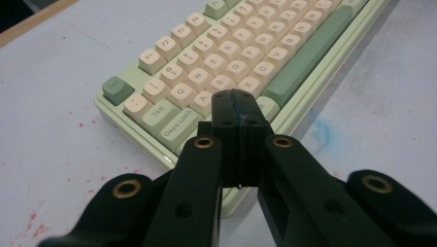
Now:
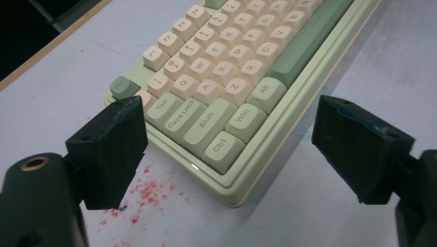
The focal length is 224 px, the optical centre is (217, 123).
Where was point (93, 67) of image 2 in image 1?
[77, 58]
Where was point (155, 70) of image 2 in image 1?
[150, 74]
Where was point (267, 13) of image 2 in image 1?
[265, 33]
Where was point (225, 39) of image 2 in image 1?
[223, 52]
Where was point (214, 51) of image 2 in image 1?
[213, 63]
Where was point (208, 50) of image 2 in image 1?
[207, 61]
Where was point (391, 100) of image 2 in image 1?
[367, 128]
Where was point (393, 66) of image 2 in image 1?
[371, 97]
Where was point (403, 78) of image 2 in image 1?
[378, 109]
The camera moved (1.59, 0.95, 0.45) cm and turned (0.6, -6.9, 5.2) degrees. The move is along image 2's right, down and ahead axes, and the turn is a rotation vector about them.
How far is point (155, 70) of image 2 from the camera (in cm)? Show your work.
Same point in image 1: (150, 74)
Lens distortion: small
With the camera's turn undone = (150, 74) rotated by (-0.6, 6.9, -5.2) degrees = (175, 83)
Shift in x = 175 − 155 = 20 px
Pixels from centre = 175 − 217 = -42 px
Depth = (focal length × move right − pixels from centre × move ahead) ÷ shift = (224 × 1.59 − (-42) × 0.45) ÷ 20 = (356.16 − (-18.9)) ÷ 20 = 375.06 ÷ 20 = 18.8 cm
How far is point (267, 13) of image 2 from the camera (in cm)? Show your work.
Same point in image 1: (265, 33)
Lens distortion: small
With the camera's turn undone = (265, 33) rotated by (-0.6, 6.9, -5.2) degrees = (285, 28)
Shift in x = 285 − 267 = 18 px
Pixels from centre = 285 − 217 = 68 px
Depth = (focal length × move right − pixels from centre × move ahead) ÷ shift = (224 × 1.59 − 68 × 0.45) ÷ 18 = (356.16 − 30.6) ÷ 18 = 325.56 ÷ 18 = 18.1 cm
